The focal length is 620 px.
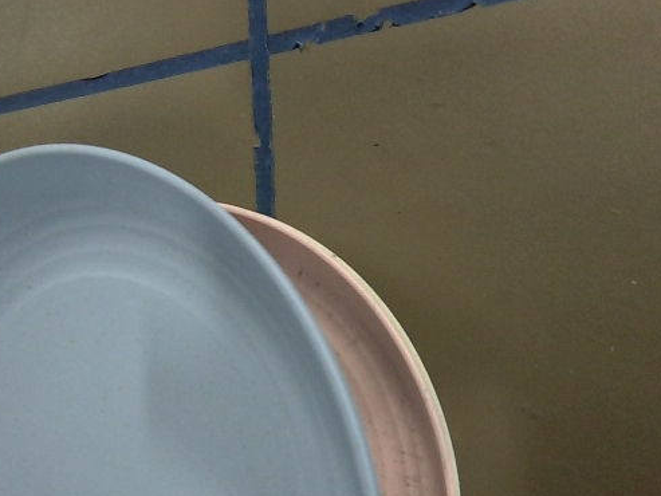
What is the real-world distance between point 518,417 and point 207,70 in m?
0.209

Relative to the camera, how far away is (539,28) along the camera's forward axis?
0.245m

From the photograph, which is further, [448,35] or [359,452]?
[448,35]

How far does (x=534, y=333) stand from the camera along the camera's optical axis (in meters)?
0.238

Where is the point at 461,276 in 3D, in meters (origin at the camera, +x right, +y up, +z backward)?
(0.053, -0.012, -0.249)

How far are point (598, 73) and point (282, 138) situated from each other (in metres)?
0.134

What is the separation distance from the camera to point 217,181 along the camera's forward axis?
29.2 centimetres

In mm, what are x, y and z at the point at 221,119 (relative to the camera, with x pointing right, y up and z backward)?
(-52, 61, -293)

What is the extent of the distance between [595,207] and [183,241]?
152 millimetres

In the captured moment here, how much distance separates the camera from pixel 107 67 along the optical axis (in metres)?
0.319

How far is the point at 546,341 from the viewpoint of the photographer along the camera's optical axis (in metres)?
0.236

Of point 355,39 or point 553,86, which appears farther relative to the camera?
point 355,39

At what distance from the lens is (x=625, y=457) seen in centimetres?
22.4

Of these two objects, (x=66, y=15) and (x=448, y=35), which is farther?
(x=66, y=15)

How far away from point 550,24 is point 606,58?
0.026m

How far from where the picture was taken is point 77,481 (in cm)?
20.6

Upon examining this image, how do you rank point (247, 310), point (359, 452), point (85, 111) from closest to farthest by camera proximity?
1. point (359, 452)
2. point (247, 310)
3. point (85, 111)

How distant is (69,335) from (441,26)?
19.0cm

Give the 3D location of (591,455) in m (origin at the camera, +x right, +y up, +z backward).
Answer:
(0.095, -0.075, -0.228)

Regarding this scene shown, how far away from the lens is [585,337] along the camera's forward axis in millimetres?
232

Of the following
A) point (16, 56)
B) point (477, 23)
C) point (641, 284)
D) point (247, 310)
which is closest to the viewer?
point (247, 310)

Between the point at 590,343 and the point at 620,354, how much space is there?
10 millimetres

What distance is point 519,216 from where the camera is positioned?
24.3 cm
